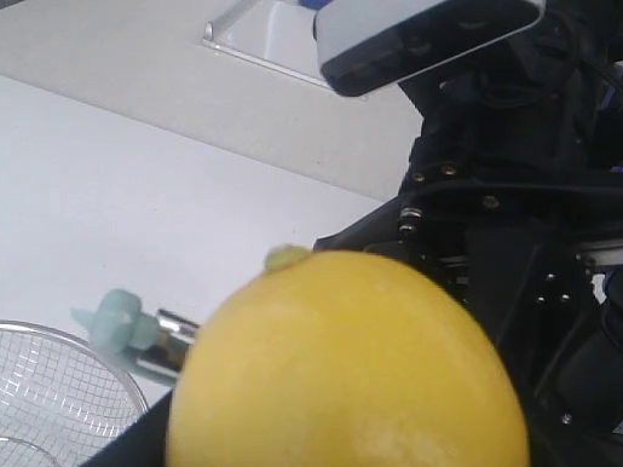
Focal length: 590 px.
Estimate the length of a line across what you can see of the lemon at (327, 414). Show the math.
Physical size ≈ 5.1 cm
Opposite edges: (169, 414), (521, 414)
Size in pixels = 521 - 169 = 352 px
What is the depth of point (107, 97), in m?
0.809
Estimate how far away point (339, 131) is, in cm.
91.2
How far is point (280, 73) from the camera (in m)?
1.034
